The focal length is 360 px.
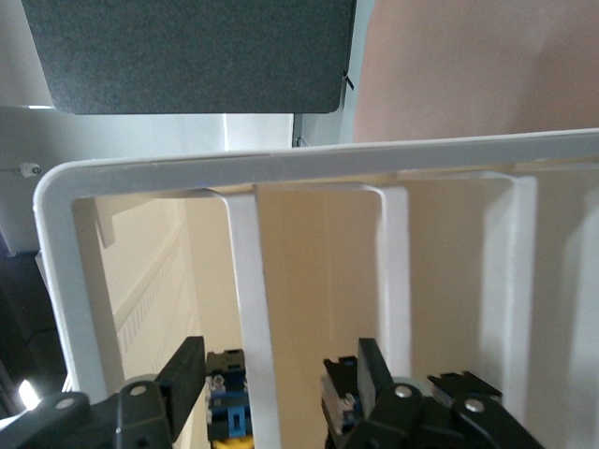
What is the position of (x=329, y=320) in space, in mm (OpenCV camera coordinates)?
(17, 56, 223)

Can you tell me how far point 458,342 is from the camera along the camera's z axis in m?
0.225

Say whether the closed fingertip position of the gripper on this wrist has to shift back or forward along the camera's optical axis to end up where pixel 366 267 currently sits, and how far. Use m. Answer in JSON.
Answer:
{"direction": "forward", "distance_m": 0.020}

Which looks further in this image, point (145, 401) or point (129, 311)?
point (129, 311)

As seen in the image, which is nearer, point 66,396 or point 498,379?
point 66,396

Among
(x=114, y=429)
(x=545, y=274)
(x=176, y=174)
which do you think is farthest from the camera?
(x=545, y=274)

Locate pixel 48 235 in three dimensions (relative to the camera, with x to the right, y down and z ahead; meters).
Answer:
(-0.088, 0.002, 0.124)

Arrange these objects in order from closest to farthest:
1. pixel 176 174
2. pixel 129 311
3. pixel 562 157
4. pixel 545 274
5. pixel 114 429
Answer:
1. pixel 114 429
2. pixel 176 174
3. pixel 562 157
4. pixel 129 311
5. pixel 545 274

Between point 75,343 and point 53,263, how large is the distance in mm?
32

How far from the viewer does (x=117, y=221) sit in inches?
6.96

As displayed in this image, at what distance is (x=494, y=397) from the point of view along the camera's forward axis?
0.198 meters

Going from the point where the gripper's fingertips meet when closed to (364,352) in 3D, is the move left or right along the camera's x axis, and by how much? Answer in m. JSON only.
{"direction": "right", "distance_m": 0.035}

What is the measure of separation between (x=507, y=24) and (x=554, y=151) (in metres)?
0.185

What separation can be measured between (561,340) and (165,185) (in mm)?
255

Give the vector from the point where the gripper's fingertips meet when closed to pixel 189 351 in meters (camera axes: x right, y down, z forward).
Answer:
(-0.034, -0.014, -0.023)

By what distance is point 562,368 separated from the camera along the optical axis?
9.16 inches

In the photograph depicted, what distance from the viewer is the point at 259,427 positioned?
0.163m

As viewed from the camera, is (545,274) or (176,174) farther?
(545,274)

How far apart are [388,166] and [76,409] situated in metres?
0.134

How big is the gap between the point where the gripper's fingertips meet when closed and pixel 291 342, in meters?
0.063

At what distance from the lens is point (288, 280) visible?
0.221 meters

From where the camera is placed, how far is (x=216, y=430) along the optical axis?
18.2cm

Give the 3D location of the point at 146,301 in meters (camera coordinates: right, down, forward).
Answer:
(-0.102, 0.048, 0.236)

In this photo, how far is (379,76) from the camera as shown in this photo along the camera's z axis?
1.690 ft

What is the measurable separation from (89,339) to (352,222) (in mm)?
127

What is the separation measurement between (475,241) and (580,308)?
8.3 centimetres

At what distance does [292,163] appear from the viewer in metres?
0.139
